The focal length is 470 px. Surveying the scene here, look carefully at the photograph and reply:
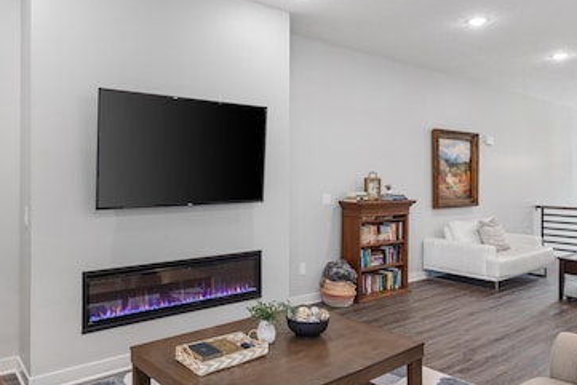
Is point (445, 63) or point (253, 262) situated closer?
point (253, 262)

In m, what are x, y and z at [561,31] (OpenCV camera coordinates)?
(2.73, -1.63, 4.77)

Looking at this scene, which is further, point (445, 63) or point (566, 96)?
point (566, 96)

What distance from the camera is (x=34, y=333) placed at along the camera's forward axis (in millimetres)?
2951

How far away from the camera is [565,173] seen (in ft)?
30.4

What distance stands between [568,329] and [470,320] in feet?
2.71

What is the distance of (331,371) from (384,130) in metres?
4.07

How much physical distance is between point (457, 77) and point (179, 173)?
499 cm

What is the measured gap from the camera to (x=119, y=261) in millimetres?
3287

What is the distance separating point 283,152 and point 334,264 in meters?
1.55

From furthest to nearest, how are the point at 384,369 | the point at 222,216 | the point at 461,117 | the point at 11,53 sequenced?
the point at 461,117, the point at 222,216, the point at 11,53, the point at 384,369

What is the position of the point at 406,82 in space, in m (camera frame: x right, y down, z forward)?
(1.54, -1.45, 6.17)

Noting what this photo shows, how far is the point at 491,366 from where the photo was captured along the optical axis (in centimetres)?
355

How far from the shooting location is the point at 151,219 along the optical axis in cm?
343

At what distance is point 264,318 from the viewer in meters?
2.62

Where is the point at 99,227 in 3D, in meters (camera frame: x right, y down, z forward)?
(-1.32, 0.24, 3.19)

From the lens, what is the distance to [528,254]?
20.7 feet

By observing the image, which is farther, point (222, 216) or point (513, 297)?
point (513, 297)

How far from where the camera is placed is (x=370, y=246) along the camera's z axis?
212 inches

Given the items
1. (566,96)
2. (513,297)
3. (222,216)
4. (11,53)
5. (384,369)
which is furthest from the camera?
(566,96)

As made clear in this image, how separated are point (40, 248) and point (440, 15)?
3.86m

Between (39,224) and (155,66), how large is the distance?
139 centimetres

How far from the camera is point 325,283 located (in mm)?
5058
